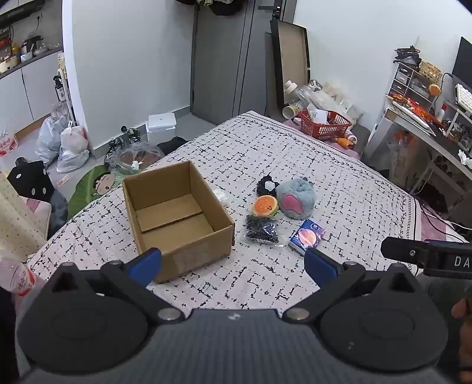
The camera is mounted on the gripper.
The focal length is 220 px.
> Let me know the depth of the cardboard box at (x=176, y=215).
a) 458mm
b) 1003mm
c) 2199mm
a) 458mm
> Which is at a greater distance from the camera, the red basket or the patterned bedspread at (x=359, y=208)?
a) the patterned bedspread
b) the red basket
b) the red basket
> Of the white box at (x=159, y=125) and the fluffy blue plush, which has the smaller depth?
a) the white box
b) the fluffy blue plush
b) the fluffy blue plush
> What width must the gripper clear to close on the fluffy blue plush?
a) 83mm
b) 43mm
a) 83mm
